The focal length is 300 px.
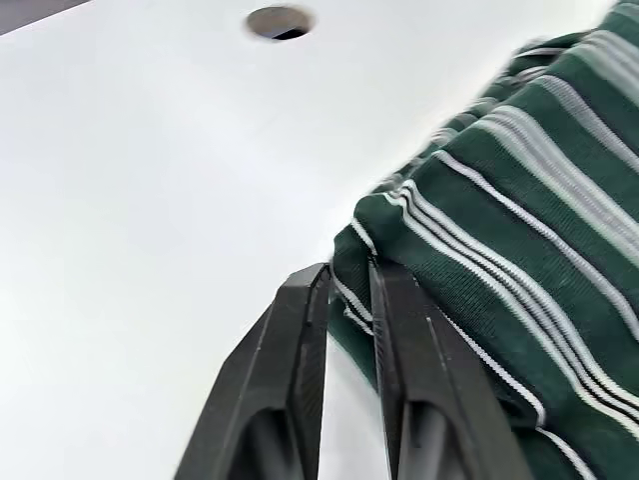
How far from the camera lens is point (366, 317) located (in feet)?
0.30

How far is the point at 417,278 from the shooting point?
93 mm

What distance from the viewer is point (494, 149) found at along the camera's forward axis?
0.10 metres

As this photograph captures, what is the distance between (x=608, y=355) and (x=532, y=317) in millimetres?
29

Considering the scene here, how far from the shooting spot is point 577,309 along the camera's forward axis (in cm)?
9.1

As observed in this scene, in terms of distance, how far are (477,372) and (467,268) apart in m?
0.04

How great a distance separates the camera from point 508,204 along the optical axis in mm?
97

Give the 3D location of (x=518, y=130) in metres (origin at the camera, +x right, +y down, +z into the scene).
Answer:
(0.063, -0.041, 0.100)

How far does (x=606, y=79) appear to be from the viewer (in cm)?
9.8

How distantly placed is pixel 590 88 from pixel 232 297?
15.7 centimetres

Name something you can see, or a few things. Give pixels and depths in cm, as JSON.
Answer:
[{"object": "striped hem", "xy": [351, 297], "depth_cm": 9.4}]

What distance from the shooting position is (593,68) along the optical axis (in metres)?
0.10

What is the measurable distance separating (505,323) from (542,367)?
0.02 m

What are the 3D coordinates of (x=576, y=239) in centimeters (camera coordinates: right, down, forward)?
(7.8, -0.5, 9.5)

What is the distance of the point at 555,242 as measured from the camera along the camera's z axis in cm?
9.4
